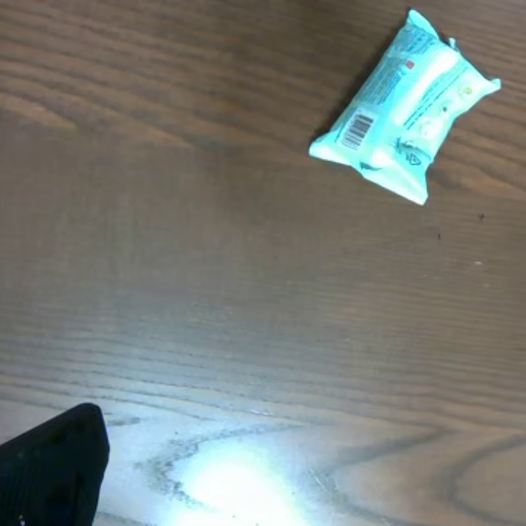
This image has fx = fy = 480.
(1) gap between jaw tips and the barcode at (357, 132)? Use centimeters. Use a full sentence.
Solution: The distance from the fingertips to the barcode at (357, 132) is 24.5cm.
(2) Lateral offset direction of the packet at (424, 86) relative to the TCP: left or right? Use a full sentence.
Solution: To center on the packet at (424, 86), the arm must translate right.
(3) Teleop check — nudging the hand 50cm forward, would it still be short of the packet at (424, 86)? True or false?
Solution: false
